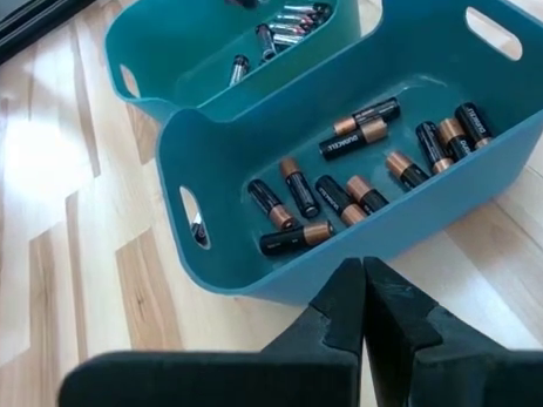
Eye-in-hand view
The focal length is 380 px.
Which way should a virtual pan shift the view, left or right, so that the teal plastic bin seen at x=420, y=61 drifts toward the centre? right
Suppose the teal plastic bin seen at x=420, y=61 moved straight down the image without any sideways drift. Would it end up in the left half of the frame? no
